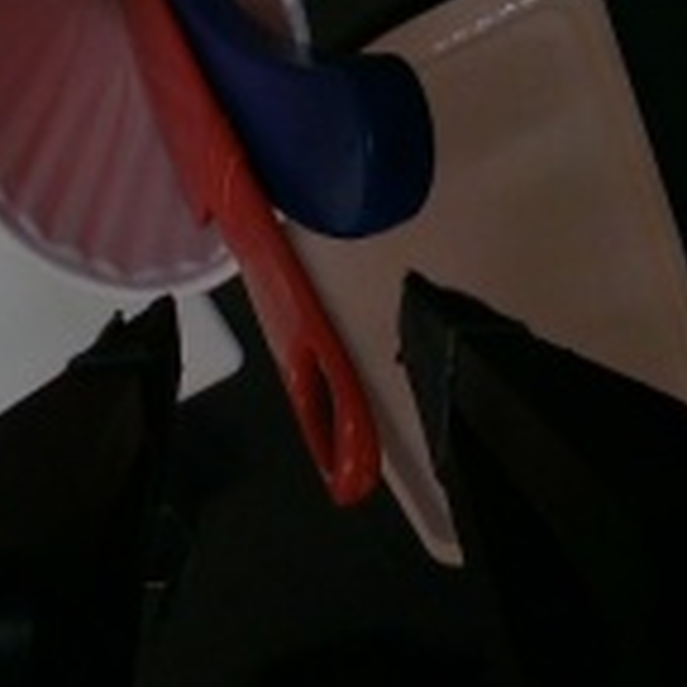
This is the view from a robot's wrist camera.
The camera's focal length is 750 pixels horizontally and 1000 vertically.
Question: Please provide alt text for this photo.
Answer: A dimly lit view between two dark gripper fingers shows a red handle, a dark blue rounded object, a ridged pink item and a flat beige item.

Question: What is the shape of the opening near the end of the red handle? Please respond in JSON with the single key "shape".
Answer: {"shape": "elongated oval"}

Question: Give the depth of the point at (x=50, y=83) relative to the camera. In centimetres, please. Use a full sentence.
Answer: The distance from the camera to the point at (x=50, y=83) is 22 centimeters.

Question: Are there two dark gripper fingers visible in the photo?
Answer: Yes, two dark gripper fingers are visible.

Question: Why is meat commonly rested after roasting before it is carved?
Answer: Resting allows the meat to retain more of its juices when it is carved.

